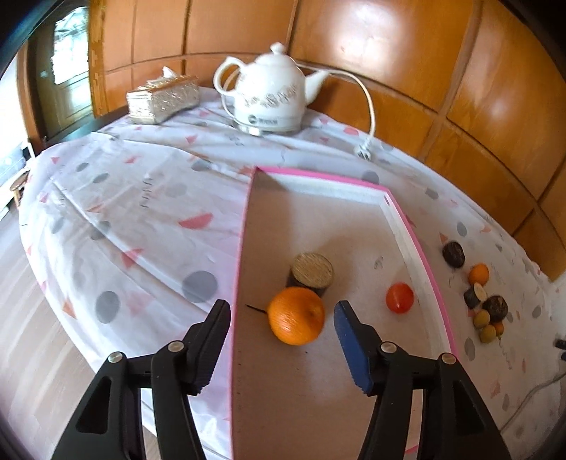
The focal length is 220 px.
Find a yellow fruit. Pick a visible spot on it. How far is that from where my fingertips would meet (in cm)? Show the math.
Where the fingertips would meet: at (280, 303), depth ≈ 13.1 cm
Yellow fruit: at (295, 312), depth ≈ 13.4 cm
Ahead = object depth - fingertip depth = 13.4 - 13.1 = 0.3 cm
Right of the fingertips ≈ 1.0 cm
Down from the fingertips ≈ 0.7 cm
Total distance = √(ahead² + right² + down²) = √(0.3² + 1.0² + 0.7²) = 1.3 cm
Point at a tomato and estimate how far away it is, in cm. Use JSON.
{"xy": [399, 297], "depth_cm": 16.8}
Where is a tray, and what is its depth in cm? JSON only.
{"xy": [297, 403], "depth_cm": 12.4}
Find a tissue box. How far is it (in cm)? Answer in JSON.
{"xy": [152, 103], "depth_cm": 34.4}
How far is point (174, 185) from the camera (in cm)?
25.3
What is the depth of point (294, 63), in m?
0.308
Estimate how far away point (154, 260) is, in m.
0.178
